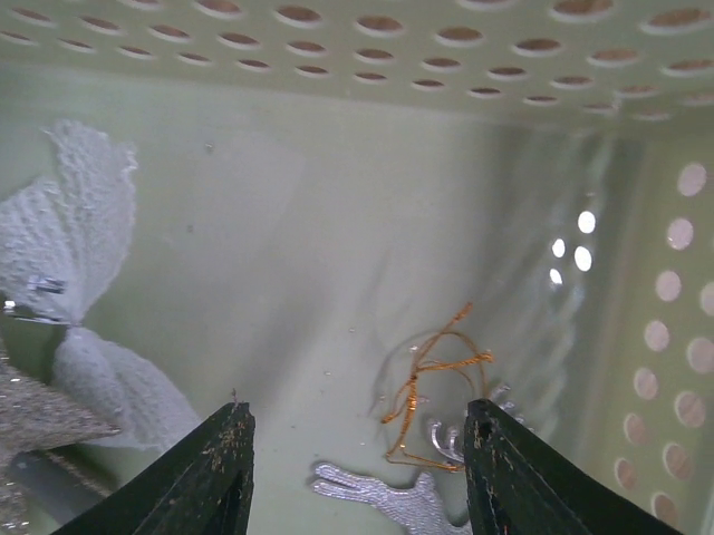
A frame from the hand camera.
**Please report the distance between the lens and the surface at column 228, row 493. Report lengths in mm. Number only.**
81

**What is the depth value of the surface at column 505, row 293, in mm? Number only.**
142

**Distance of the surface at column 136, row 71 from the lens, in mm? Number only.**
127

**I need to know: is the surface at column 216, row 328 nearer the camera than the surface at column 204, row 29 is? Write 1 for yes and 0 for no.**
0

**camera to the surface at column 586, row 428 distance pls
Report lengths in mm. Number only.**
149

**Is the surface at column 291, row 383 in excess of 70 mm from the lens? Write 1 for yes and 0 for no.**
1

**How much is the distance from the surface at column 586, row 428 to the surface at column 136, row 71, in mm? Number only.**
183

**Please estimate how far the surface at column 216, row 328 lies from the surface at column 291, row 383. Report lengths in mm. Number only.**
31

